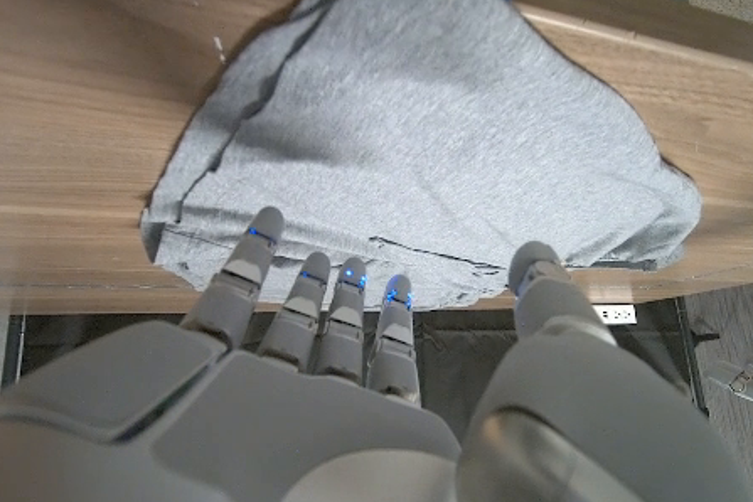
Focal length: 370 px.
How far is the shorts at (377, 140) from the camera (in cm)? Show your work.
Actual size ≈ 25.7 cm
Endpoints: (181, 140), (652, 140)
Size in pixels = 652 - 181 = 471 px
Depth = focal length · actual size / size in pixels = 370 · 25.7 / 471 = 20.2 cm
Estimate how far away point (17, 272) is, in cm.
42.0
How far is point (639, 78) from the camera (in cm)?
17.1
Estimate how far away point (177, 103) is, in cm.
17.2
